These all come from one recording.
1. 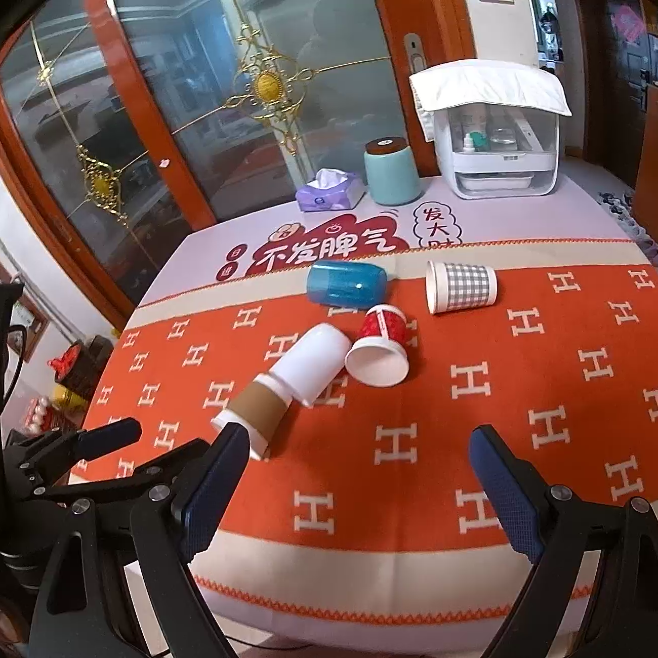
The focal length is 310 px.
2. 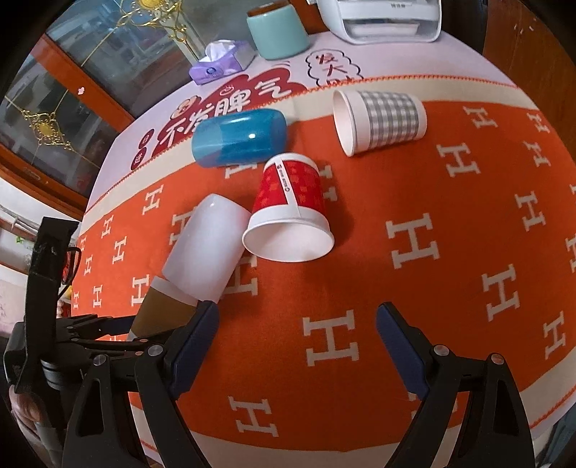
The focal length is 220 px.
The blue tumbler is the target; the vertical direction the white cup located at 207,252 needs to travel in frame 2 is up.
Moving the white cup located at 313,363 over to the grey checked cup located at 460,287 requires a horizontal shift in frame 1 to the right.
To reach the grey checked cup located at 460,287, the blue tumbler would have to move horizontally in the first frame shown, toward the right.
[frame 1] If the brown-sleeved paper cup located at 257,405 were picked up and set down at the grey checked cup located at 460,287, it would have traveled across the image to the right.
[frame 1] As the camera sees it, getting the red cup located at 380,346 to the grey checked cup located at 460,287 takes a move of 10.7 cm right, 7.6 cm up and 4.6 cm forward.
